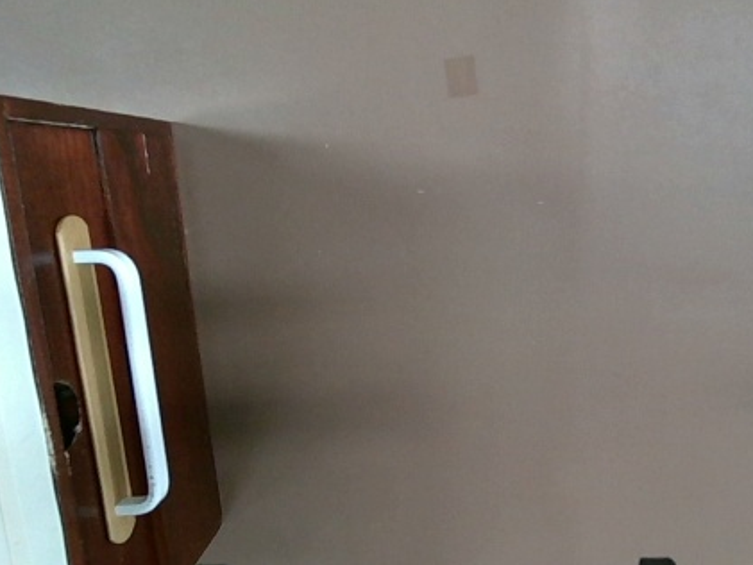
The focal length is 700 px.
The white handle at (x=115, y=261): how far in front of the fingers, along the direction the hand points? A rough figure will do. About 10 in
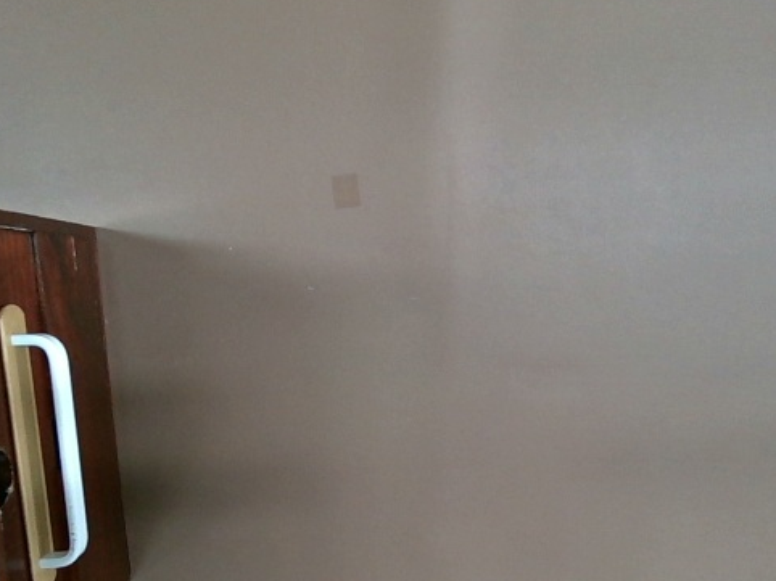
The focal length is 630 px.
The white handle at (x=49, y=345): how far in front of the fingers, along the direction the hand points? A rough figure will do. About 11 in
